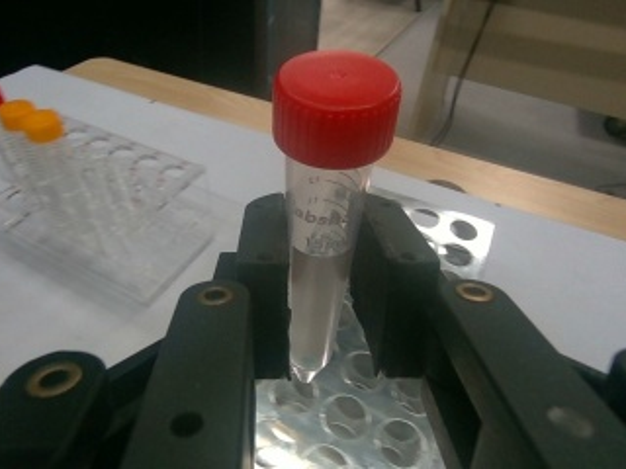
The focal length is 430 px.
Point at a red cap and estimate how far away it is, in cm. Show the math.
Position in the image: (337, 88)
Opposite edges: (274, 110), (398, 110)
Span in pixels = 398 - 274 = 124 px
Physical span ≈ 1.7 cm
Depth = focal length × physical span / span in pixels = 430 × 1.7 / 124 = 5.9 cm
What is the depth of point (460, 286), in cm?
7.6
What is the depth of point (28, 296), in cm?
30.3
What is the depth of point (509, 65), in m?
1.353
